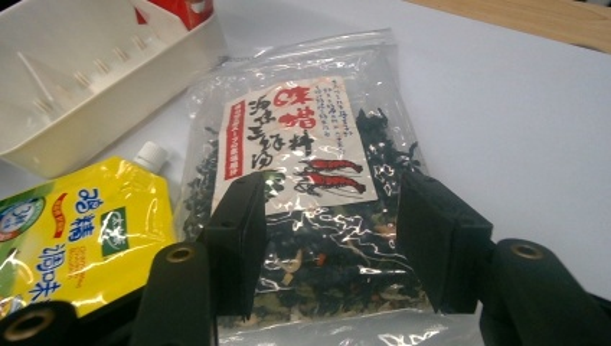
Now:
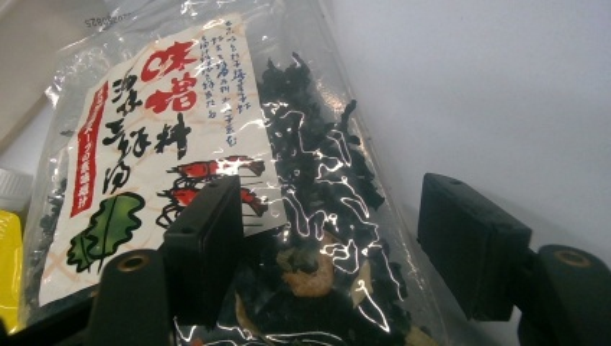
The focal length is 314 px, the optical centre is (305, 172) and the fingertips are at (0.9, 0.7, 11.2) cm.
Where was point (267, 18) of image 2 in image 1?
[359, 83]
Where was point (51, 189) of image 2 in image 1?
[199, 162]
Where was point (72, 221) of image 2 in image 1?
[228, 182]
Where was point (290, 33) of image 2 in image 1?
[374, 95]
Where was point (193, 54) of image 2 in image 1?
[311, 95]
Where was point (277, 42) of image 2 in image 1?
[364, 98]
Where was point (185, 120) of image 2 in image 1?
[309, 134]
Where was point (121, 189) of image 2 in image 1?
[267, 167]
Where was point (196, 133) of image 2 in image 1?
[317, 143]
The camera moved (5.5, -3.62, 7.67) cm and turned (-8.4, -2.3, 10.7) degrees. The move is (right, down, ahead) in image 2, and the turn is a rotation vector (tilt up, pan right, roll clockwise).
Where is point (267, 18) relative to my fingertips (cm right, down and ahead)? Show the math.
Same point in image 1: (359, 83)
Lens distortion: small
Without the rotation = (359, 83) rotated by (8.4, 2.3, -10.7) degrees = (352, 20)
Disparity in x = 352 - 267 = 85 px
Pixels from centre = 352 - 305 = 47 px
Depth = (focal length × move right - pixels from centre × move ahead) / disparity = (314 × 5.5 - 47 × 7.67) / 85 = (1727 - 360.49) / 85 = 1366.51 / 85 = 16.1 cm
Right of the camera = (x - centre x) × depth / focal length = (267 - 305) × 16.1 / 314 = -1.9 cm
Down from the camera = (y - centre y) × depth / focal length = (18 - 172) × 16.1 / 314 = -7.9 cm
Offset = (right, down, depth) - fingertips = (-1.9, -7.9, 16.1) - (0.9, 0.7, 11.2) = (-2.8, -8.6, 4.9) cm
Between the fingers? no
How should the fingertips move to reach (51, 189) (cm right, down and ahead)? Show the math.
Same point in image 1: (199, 162)
Lens distortion: small
Without the rotation = (199, 162) rotated by (8.4, 2.3, -10.7) degrees = (207, 135)
Disparity in x = 207 - 51 = 156 px
Pixels from centre = 207 - 305 = -98 px
Depth = (focal length × move right - pixels from centre × move ahead) / disparity = (314 × 5.5 - (-98) × 7.67) / 156 = (1727 - (-751.66)) / 156 = 2478.66 / 156 = 15.9 cm
Right of the camera ≈ -13.0 cm
Down from the camera ≈ 0.8 cm
Offset = (right, down, depth) - fingertips = (-13.0, 0.8, 15.9) - (0.9, 0.7, 11.2) = (-13.9, 0.1, 4.7) cm
Between the fingers? no
